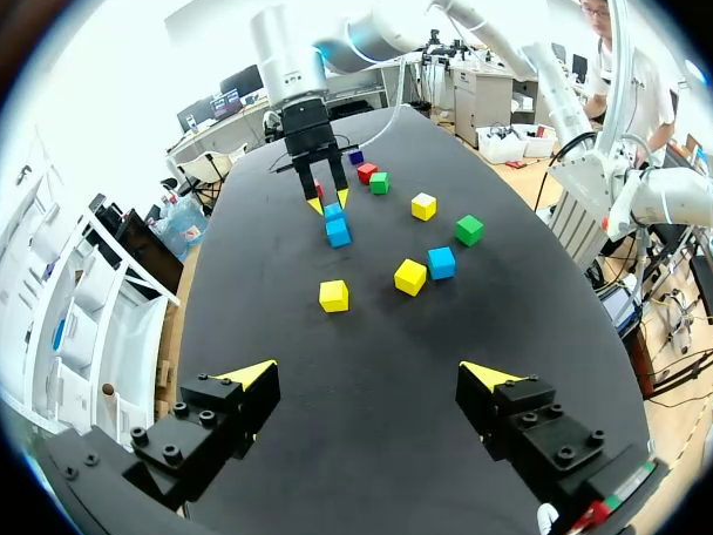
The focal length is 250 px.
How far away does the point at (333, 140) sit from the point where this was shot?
The photo places the point at (333, 140) at a depth of 32.6cm.
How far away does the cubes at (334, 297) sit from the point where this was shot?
The photo places the cubes at (334, 297) at a depth of 30.7cm.
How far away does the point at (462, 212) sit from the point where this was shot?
The photo places the point at (462, 212) at a depth of 38.9cm.
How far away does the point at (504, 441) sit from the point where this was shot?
The photo places the point at (504, 441) at a depth of 5.7cm.
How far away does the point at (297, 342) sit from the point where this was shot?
The photo places the point at (297, 342) at a depth of 31.1cm.
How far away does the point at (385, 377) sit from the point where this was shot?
The photo places the point at (385, 377) at a depth of 26.1cm.
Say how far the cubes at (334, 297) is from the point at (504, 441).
In the real scene, the cubes at (334, 297) and the point at (504, 441) are separated by 26.2cm, point to point.
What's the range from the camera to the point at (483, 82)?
The point at (483, 82) has a depth from the camera of 135.2cm.
